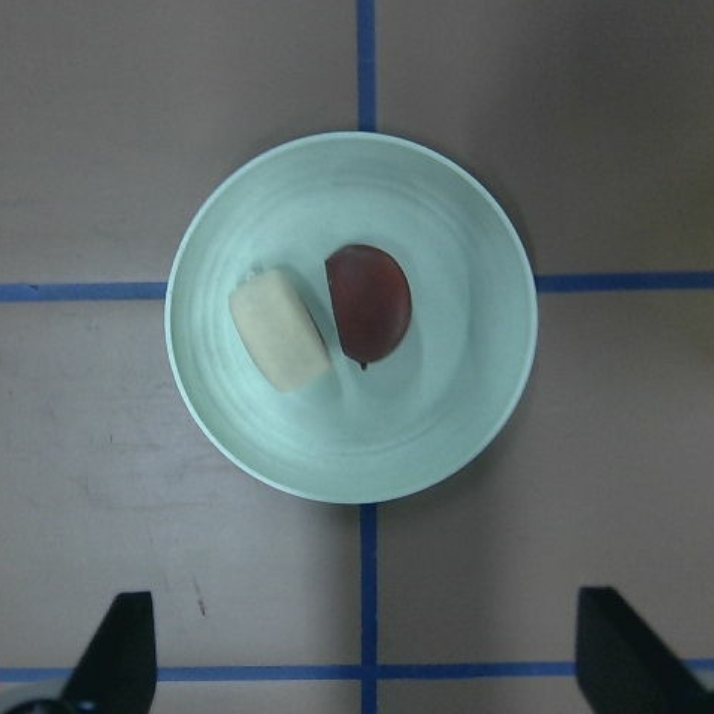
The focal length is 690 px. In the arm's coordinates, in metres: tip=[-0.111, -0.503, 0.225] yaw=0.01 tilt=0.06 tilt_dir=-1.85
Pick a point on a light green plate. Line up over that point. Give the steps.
Light green plate: at (374, 433)
Spot straight below the gripper: (337, 393)
Gap right in the image ≈ 0.021 m
Gap up in the image ≈ -0.023 m
Image right, in the arm's axes = (cos(yaw), sin(yaw)) = (cos(0.01), sin(0.01)) = (1.000, 0.010)
Image up, in the arm's axes = (-sin(yaw), cos(yaw)) = (-0.010, 1.000)
Move = gap right · image right + gap up · image up = 0.021 · (1.000, 0.010) + (-0.023) · (-0.010, 1.000) = (0.021, -0.023) m
Goal = tip + move = (-0.111, -0.503) + (0.021, -0.023) = (-0.090, -0.526) m
Length of the move = √(0.021² + (-0.023)²) = 0.031 m
Lined up before moving (within 0.02 m)? 0.031 ≥ 0.02, so no
